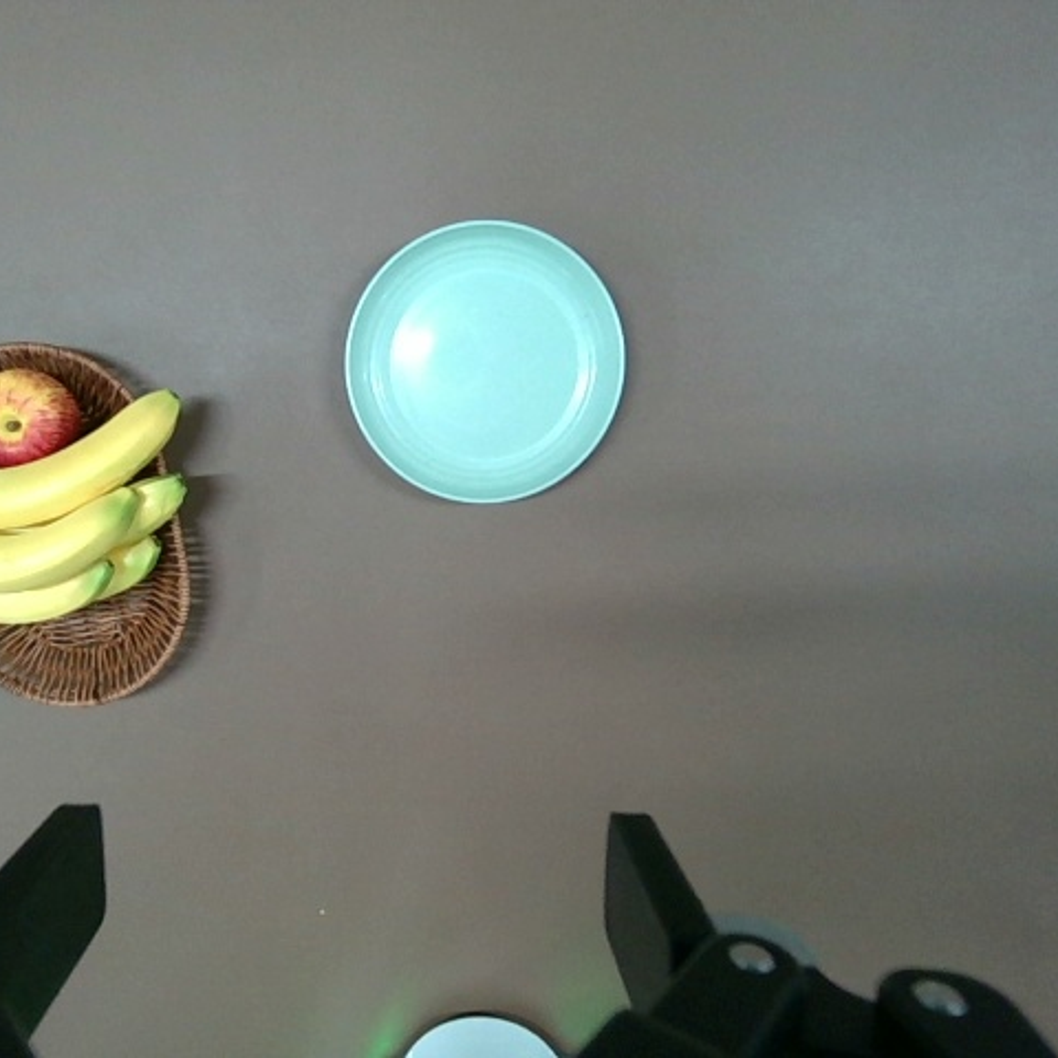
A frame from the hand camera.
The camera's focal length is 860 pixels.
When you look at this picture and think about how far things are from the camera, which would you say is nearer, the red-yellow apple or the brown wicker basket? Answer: the red-yellow apple
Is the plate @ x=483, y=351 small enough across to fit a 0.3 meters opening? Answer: yep
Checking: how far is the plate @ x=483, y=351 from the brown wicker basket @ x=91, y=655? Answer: 0.392 meters
